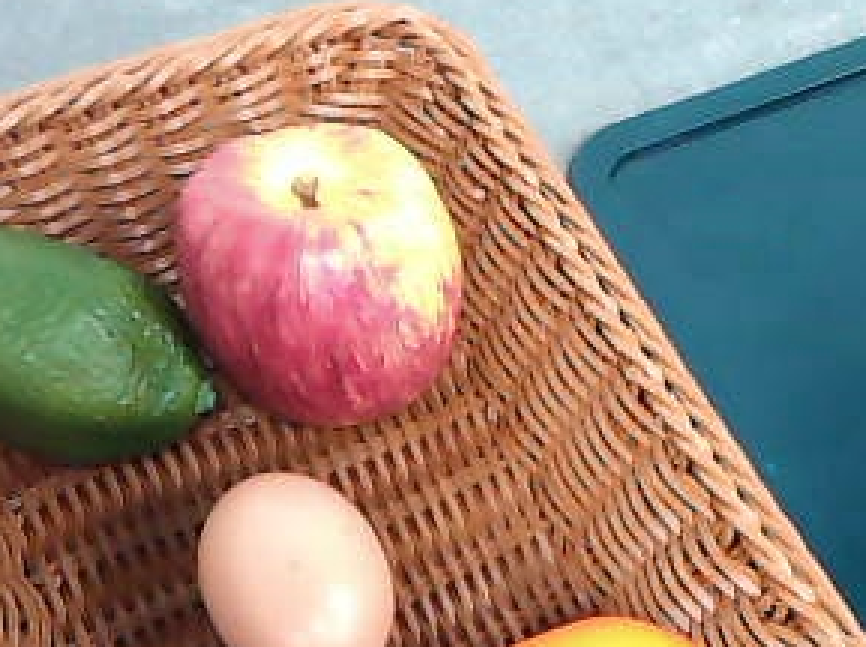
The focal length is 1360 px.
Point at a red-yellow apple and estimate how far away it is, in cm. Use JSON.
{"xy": [319, 256], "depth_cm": 32.0}
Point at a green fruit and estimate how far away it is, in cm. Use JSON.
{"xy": [19, 336], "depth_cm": 32.4}
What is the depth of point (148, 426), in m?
0.34
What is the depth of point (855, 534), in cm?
38.4
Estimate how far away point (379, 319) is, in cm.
33.0
